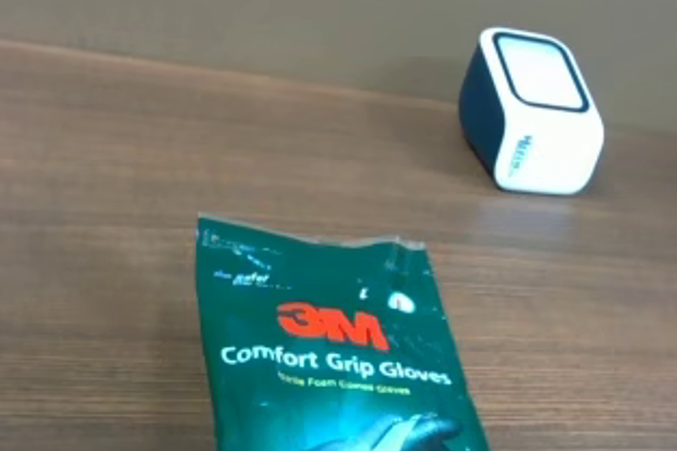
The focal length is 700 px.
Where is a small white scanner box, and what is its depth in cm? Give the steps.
Location: (527, 111)
Edge pixels: (460, 111), (596, 111)
Size in the image = 596 - 460 = 136 px
Real size ≈ 10.9 cm
Distance = focal length * real size / size in the image = 700 * 10.9 / 136 = 56.1 cm
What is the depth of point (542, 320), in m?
0.43
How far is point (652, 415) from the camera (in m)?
0.39
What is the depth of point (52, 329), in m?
0.33
